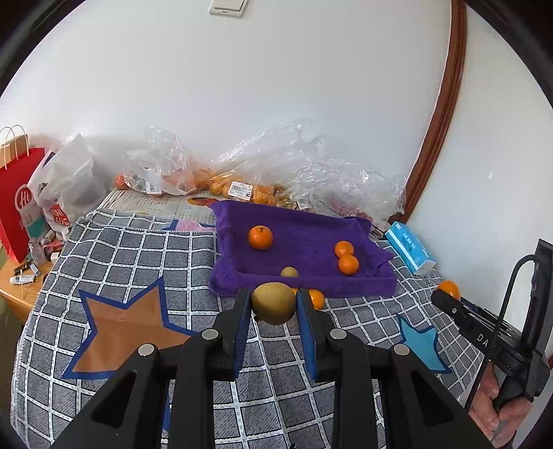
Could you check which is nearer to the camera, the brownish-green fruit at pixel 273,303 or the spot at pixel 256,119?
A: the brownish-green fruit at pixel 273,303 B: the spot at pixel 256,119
A

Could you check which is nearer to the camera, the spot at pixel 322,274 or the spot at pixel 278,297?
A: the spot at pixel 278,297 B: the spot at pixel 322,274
A

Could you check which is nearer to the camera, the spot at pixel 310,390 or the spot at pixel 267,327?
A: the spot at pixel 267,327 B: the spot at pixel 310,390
B

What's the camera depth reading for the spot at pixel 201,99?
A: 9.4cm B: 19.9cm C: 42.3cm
C

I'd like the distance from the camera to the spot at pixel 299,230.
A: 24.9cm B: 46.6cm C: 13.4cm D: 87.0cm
B

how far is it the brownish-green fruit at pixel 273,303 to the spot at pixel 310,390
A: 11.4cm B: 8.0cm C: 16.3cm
C

